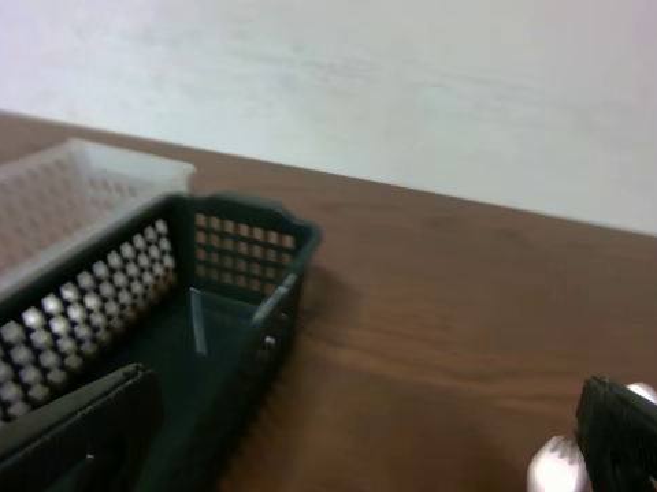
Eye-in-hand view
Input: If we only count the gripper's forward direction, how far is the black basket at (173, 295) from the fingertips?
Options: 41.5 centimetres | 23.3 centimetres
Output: 23.3 centimetres
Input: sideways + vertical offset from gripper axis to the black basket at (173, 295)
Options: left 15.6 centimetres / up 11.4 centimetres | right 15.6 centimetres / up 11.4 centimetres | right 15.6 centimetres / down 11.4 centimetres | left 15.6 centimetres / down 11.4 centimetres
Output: left 15.6 centimetres / down 11.4 centimetres
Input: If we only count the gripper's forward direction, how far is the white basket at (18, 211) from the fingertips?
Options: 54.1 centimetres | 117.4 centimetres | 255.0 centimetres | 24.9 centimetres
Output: 24.9 centimetres
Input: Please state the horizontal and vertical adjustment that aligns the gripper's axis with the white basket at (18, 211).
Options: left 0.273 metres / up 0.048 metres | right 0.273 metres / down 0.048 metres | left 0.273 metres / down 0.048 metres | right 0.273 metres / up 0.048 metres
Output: left 0.273 metres / down 0.048 metres
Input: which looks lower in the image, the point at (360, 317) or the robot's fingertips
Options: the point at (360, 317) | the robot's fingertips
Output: the robot's fingertips
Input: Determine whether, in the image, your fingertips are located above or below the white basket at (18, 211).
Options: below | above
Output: below
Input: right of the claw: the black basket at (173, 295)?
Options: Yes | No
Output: No
